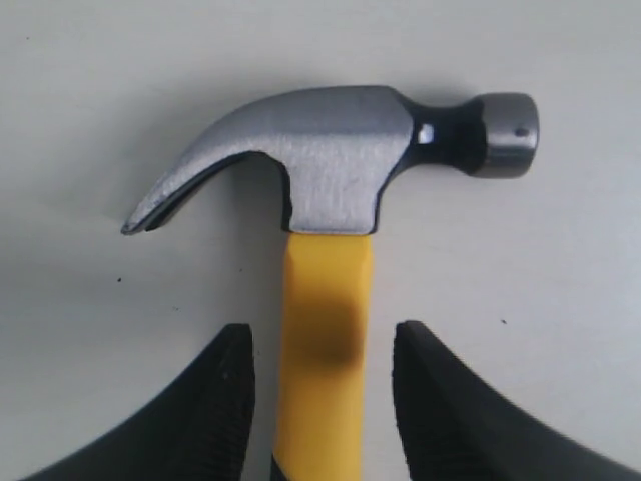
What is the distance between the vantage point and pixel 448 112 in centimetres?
12.7

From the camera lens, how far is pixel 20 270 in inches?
6.36

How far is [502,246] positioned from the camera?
0.506 feet

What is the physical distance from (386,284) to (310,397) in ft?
0.15

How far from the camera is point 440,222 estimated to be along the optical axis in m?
0.15

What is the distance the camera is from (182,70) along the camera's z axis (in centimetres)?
15.4

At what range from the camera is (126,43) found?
0.505 ft

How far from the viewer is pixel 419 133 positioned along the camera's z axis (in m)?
0.12

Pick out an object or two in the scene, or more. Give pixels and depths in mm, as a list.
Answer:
- yellow handle [326,341]: 126 mm

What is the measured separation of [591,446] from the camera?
0.16 metres

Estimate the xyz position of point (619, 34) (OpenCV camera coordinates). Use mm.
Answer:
(90, -56, 149)

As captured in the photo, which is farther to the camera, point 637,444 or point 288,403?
point 637,444

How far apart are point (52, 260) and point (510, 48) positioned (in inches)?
6.21

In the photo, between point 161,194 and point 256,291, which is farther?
point 256,291

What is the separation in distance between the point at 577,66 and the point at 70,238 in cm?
16.6

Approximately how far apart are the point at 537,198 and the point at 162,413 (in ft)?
0.41

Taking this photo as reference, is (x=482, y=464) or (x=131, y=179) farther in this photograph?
(x=131, y=179)

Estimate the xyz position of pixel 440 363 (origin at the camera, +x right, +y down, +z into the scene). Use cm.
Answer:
(2.3, 2.7, 9.4)
